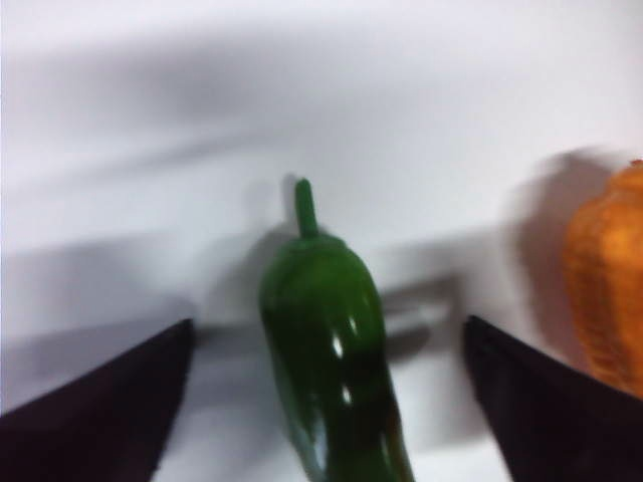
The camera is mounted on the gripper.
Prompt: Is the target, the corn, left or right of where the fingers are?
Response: right

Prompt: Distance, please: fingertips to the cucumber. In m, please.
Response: 0.024

